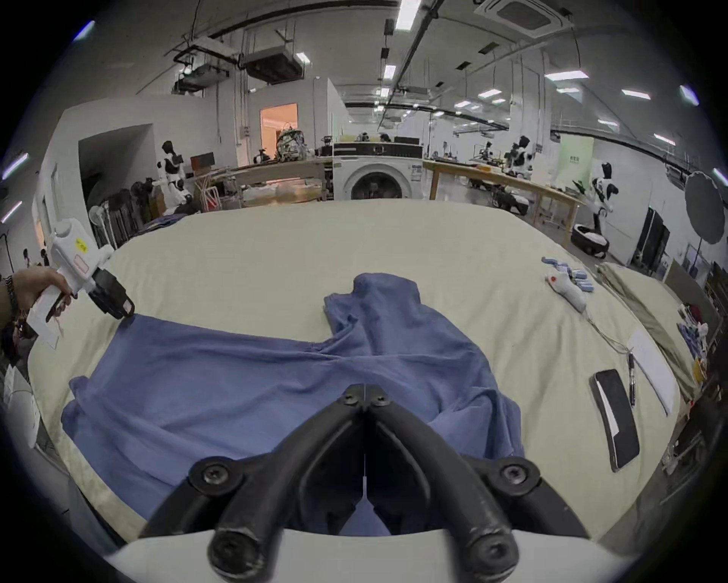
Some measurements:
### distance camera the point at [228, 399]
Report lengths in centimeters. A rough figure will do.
20

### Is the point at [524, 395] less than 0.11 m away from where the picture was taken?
no

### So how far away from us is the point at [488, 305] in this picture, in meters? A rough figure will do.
0.33

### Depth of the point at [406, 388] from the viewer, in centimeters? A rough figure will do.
21

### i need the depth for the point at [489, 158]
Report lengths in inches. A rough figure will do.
188

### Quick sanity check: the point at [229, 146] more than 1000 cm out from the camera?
no

